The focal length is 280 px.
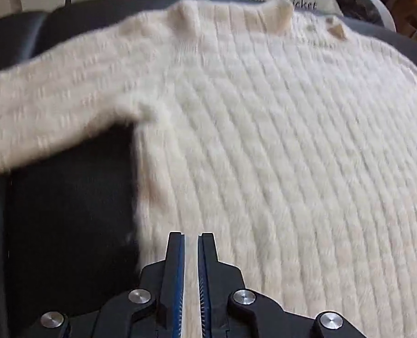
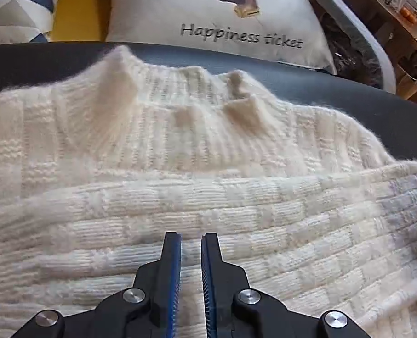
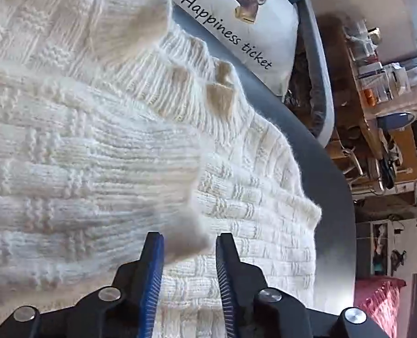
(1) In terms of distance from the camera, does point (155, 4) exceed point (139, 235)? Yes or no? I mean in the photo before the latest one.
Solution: Yes
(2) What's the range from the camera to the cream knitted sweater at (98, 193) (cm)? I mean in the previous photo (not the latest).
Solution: 13.1
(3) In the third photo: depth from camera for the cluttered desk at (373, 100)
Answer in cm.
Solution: 109.1
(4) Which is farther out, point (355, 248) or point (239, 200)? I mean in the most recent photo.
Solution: point (355, 248)
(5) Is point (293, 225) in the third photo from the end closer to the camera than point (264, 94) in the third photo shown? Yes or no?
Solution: Yes
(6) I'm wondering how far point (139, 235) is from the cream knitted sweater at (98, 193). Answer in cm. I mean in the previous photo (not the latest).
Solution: 2.9
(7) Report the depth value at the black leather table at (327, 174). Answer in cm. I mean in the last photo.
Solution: 49.1
